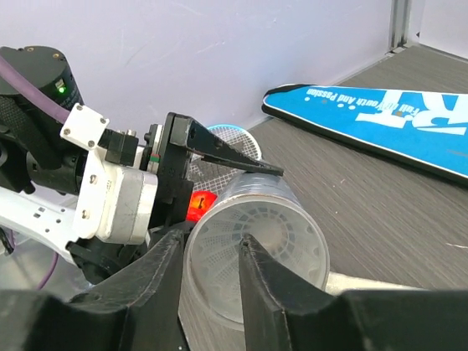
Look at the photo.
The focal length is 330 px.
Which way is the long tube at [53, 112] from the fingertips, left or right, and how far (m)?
0.081 metres left.
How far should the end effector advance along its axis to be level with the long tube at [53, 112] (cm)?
Approx. 5.9 centimetres.
